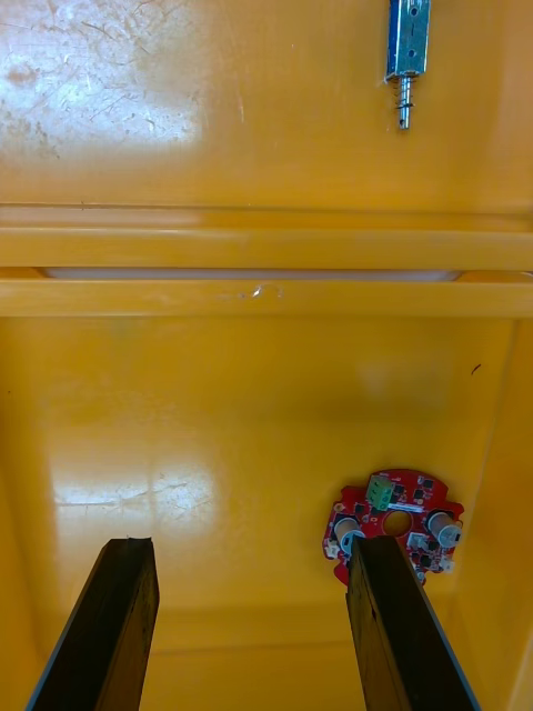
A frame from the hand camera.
Q: At what distance from the camera does the board near (393,521) appear (mm)? Return JSON.
A: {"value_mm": 283}
Q: The spot at (269,420) — depth (mm)? Return JSON.
A: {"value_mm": 258}
Q: I'd like the distance from the camera to the spot at (201,580). I need it in mm. Return JSON.
A: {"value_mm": 294}
Q: How far off is the board near (393,521) from the spot at (53,632) (mm)? Return JSON.
A: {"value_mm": 247}
